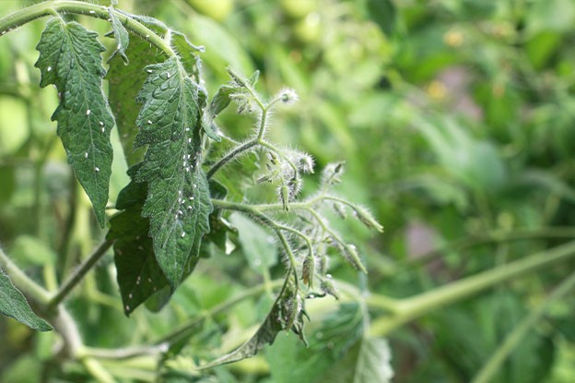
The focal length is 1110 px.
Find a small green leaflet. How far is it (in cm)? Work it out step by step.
Pixel: (172, 166)
Edges: (169, 59), (178, 284)
Apparent span = sqrt((178 - 169)**2 + (284 - 59)**2) = 225 px
True span ~ 7.0 cm
Depth = focal length * true span / apparent span = 1110 * 7.0 / 225 = 34.5 cm
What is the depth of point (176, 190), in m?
0.346
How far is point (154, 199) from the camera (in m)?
0.345
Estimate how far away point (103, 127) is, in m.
0.340
